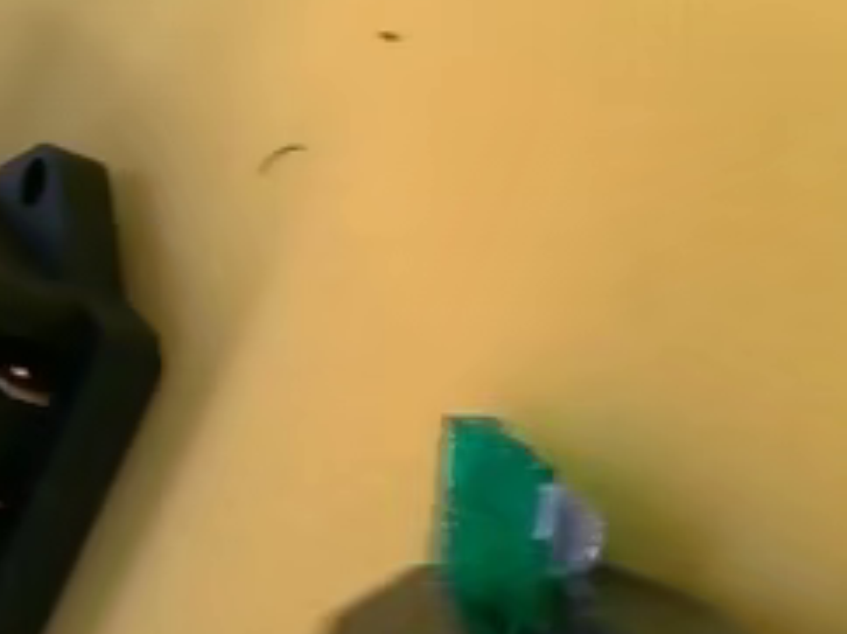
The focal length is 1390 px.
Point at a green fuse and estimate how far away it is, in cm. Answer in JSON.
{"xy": [484, 548], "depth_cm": 9.7}
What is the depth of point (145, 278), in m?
0.14
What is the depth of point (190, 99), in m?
0.14
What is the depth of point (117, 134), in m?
0.15
